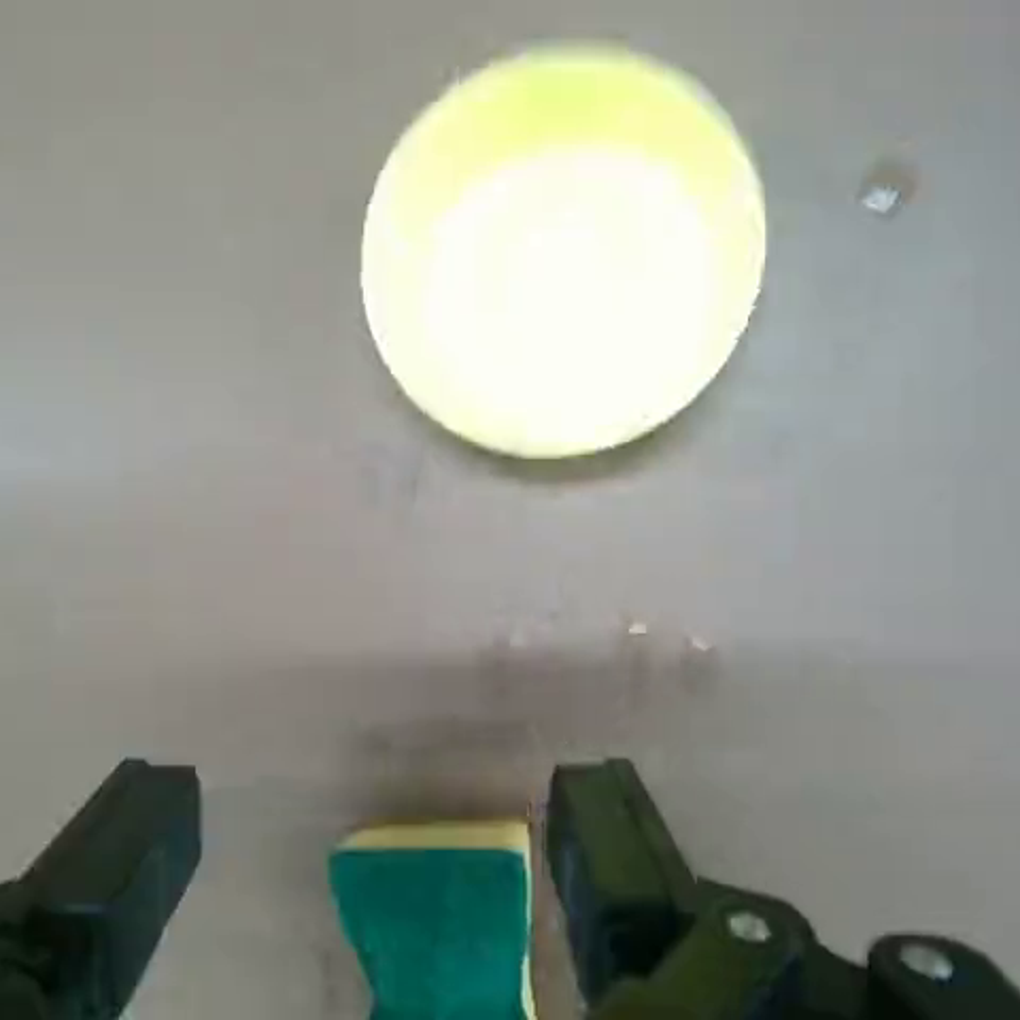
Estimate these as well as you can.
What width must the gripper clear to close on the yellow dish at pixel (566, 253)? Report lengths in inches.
4.7 inches, roughly.

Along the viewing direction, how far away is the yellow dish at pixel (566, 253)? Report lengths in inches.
The camera is 11.1 inches from the yellow dish at pixel (566, 253).

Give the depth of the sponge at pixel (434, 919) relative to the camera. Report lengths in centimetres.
It's 25.9 centimetres away.

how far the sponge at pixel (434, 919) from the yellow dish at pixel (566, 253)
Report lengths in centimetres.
About 22.4 centimetres.

